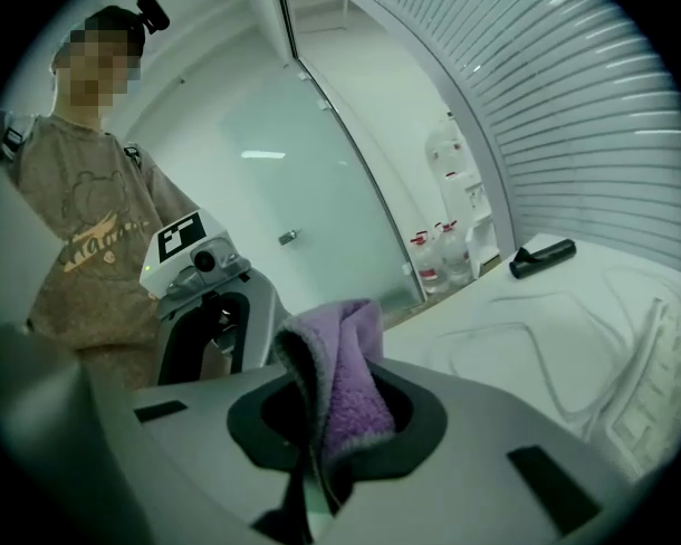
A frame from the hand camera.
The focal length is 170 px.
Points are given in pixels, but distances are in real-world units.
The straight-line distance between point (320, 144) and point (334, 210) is 0.51 meters.
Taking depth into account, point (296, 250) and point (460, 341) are 1.35 meters apart.
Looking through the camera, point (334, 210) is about 1.23 meters away.
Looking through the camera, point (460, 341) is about 0.16 meters away.
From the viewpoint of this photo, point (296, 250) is 1.38 meters away.
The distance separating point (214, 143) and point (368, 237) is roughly 1.69 meters.
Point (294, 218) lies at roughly 1.30 meters from the camera.
